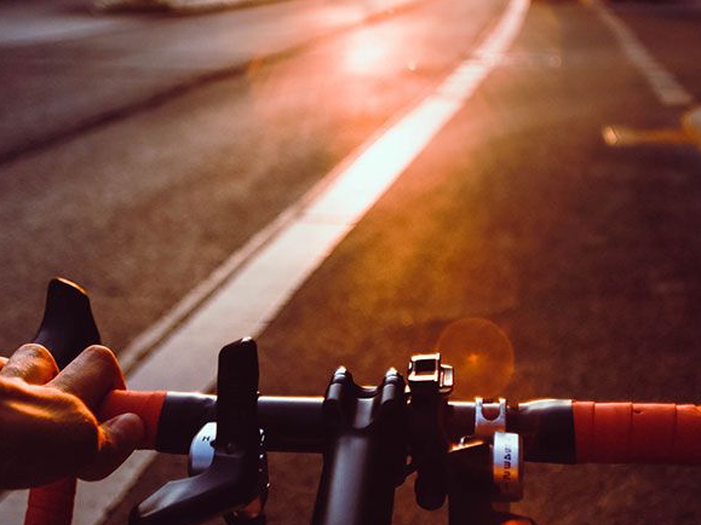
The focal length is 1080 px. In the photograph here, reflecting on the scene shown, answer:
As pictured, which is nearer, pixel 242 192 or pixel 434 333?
pixel 434 333

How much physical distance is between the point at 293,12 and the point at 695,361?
2260cm

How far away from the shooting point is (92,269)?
18.8 feet

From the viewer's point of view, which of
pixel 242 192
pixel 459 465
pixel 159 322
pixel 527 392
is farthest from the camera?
pixel 242 192

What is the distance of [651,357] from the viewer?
4225mm

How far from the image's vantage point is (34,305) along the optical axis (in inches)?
203

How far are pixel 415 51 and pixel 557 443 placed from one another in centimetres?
1599

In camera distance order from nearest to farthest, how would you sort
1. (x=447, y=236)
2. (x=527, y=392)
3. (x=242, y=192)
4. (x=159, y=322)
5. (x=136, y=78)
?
(x=527, y=392)
(x=159, y=322)
(x=447, y=236)
(x=242, y=192)
(x=136, y=78)

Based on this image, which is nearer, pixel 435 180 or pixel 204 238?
pixel 204 238

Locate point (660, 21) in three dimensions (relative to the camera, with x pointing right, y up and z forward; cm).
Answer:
(634, 494, 2141)

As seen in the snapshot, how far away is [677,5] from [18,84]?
18.8 meters

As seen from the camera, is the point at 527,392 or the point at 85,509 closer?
the point at 85,509

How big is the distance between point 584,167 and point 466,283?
291 cm

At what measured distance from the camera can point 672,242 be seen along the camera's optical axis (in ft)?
19.1

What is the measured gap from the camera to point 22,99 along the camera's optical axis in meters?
11.4

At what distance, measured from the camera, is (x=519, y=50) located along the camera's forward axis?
1651cm

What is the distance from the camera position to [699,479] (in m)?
3.31

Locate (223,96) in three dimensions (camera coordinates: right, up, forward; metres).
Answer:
(-1.37, 1.81, 11.76)

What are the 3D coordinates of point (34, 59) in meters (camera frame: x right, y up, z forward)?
(-4.33, 2.81, 15.16)

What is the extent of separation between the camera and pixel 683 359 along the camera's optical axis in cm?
418

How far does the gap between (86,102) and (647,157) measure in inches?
234

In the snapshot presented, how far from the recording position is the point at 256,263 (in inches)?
225

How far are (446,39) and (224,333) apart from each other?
1501cm
